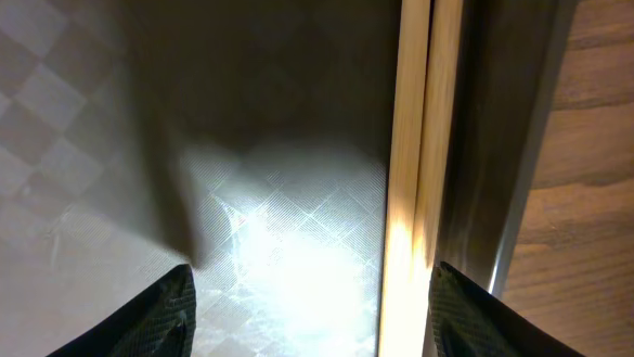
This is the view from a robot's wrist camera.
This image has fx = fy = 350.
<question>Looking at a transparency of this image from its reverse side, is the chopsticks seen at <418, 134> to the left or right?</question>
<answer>left</answer>
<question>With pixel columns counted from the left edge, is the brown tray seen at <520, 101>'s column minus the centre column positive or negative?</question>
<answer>positive</answer>
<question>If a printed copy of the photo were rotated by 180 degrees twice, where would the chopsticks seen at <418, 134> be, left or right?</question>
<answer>right</answer>
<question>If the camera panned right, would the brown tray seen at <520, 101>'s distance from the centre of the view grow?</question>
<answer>no</answer>
